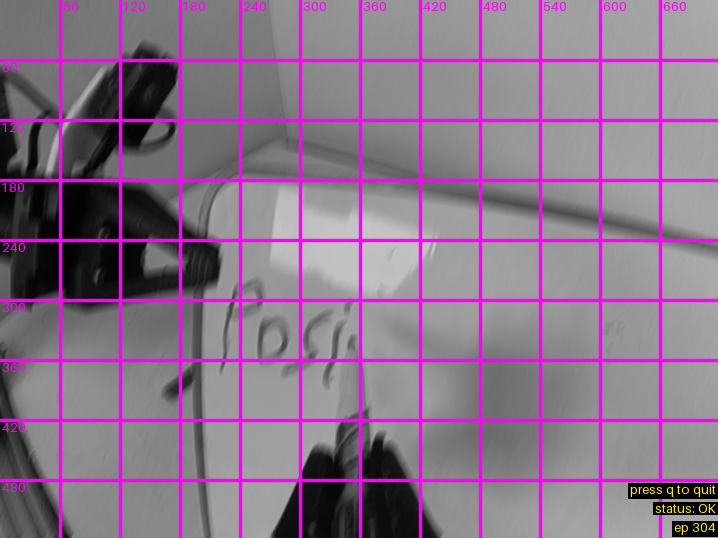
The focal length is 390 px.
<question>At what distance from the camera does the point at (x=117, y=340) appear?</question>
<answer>43.2 cm.</answer>
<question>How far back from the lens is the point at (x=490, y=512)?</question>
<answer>15.7 cm.</answer>
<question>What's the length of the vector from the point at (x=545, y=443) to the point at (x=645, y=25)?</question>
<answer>50.3 cm.</answer>
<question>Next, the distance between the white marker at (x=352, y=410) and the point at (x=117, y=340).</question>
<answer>44.6 cm.</answer>
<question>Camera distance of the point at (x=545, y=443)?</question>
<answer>14.7 cm.</answer>
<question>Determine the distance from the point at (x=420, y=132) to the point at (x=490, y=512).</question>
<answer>63.4 cm.</answer>
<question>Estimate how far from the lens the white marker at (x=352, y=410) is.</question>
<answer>10.7 cm.</answer>
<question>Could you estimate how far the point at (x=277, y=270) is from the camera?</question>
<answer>18.0 cm.</answer>
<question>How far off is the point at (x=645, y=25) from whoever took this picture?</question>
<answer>31.4 cm.</answer>
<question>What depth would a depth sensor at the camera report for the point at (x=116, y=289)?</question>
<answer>17.0 cm.</answer>
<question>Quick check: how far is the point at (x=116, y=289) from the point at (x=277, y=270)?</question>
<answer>8.5 cm.</answer>
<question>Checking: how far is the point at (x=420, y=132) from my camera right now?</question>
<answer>66.8 cm.</answer>
